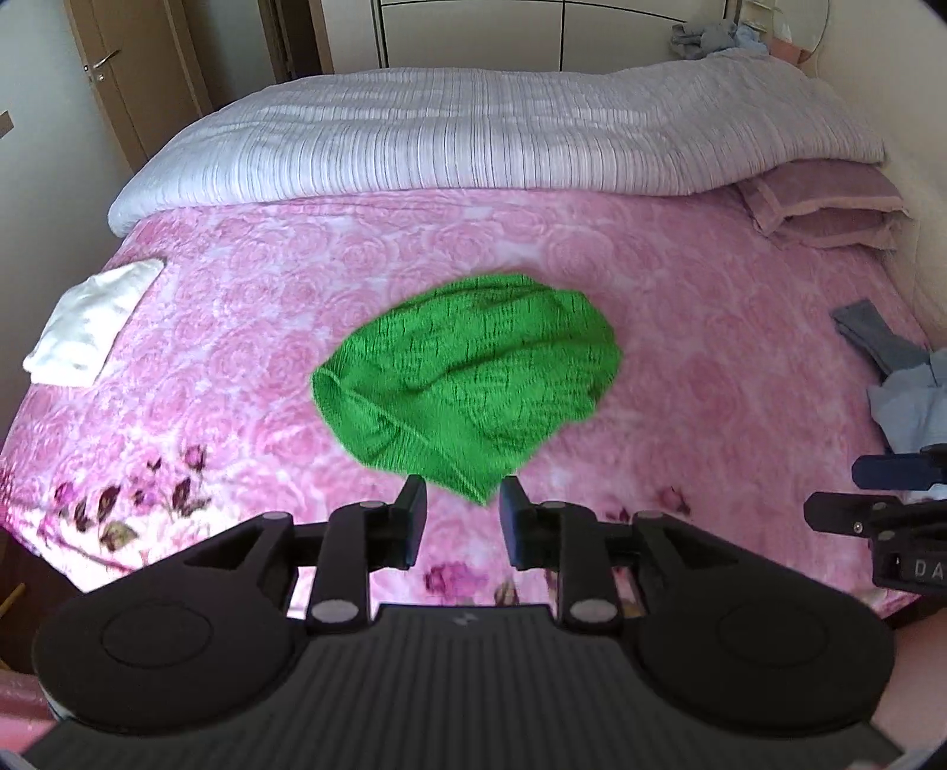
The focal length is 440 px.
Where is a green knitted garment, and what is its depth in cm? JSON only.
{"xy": [468, 379], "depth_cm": 52.1}
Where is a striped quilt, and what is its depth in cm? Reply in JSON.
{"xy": [474, 137], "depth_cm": 80.7}
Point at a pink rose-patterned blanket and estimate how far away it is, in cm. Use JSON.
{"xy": [249, 308], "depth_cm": 69.9}
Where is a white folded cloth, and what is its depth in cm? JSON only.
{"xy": [89, 323], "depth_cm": 61.2}
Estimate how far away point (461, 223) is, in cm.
79.9
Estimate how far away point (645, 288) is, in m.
0.69
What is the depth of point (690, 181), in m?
0.79
